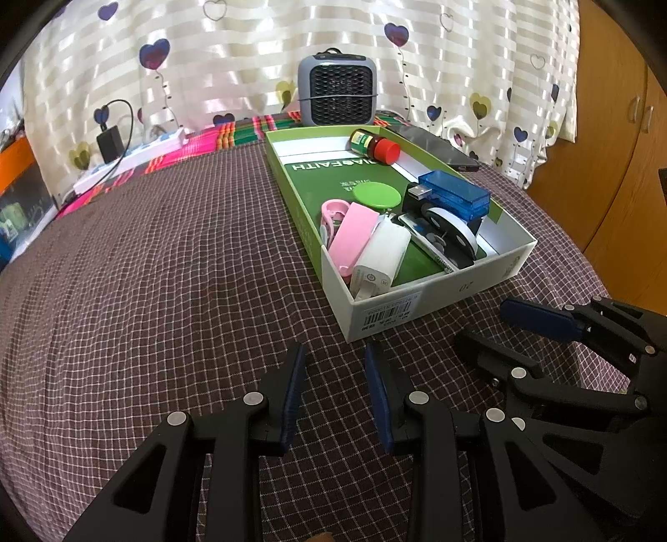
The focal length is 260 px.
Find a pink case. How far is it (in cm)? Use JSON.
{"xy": [359, 221], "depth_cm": 13.7}
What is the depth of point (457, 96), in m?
0.47
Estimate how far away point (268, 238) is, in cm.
18.0
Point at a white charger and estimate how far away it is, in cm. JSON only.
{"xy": [378, 264], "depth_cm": 11.7}
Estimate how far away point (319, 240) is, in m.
0.12
